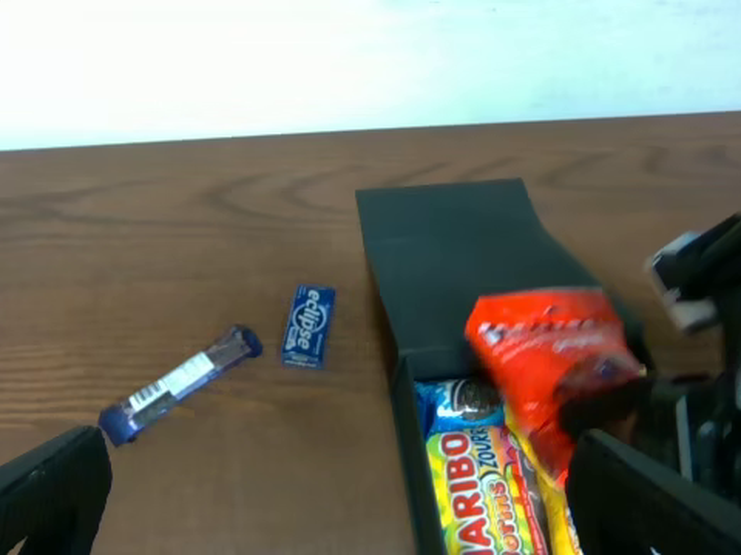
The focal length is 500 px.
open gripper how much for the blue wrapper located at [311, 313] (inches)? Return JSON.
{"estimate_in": 1.4}
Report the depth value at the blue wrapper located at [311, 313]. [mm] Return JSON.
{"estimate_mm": 468}
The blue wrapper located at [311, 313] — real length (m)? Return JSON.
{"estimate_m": 0.080}
